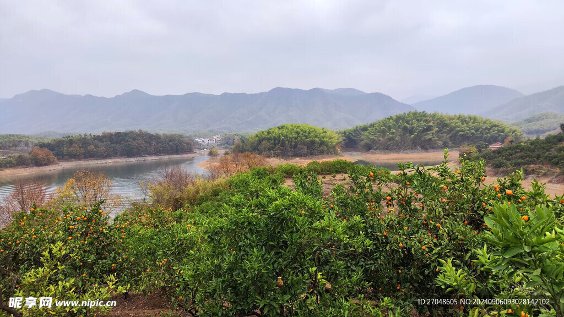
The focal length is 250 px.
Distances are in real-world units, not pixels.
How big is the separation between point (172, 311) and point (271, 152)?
54643mm

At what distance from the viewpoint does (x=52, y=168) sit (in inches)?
2066

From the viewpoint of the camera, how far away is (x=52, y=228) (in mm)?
3643

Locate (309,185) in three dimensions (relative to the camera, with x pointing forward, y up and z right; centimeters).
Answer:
(349, -37, 39)

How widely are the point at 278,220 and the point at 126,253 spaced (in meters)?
2.90

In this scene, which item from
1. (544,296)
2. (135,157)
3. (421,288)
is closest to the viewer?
(544,296)

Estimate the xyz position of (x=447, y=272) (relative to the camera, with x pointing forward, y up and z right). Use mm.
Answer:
(1638, -741, 1078)

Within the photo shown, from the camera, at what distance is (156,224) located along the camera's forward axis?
17.1 feet

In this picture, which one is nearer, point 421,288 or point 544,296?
point 544,296

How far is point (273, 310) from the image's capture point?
1835mm

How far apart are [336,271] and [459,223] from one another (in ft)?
3.84

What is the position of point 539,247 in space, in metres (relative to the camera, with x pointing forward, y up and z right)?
(1.08, -0.38, 1.11)

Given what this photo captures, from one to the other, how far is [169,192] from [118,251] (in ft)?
72.6

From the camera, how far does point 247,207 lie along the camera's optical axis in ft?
7.04

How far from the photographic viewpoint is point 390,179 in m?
3.09

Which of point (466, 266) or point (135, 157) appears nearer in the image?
point (466, 266)

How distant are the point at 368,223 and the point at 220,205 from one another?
472 cm

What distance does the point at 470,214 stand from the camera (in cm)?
244

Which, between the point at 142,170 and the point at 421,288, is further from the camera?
the point at 142,170

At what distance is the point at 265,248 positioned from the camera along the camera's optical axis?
1.96 m

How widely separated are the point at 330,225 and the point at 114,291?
9.04 ft

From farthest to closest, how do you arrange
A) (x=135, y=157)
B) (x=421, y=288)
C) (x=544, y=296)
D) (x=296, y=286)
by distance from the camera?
1. (x=135, y=157)
2. (x=421, y=288)
3. (x=296, y=286)
4. (x=544, y=296)

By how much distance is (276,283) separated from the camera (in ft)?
6.22
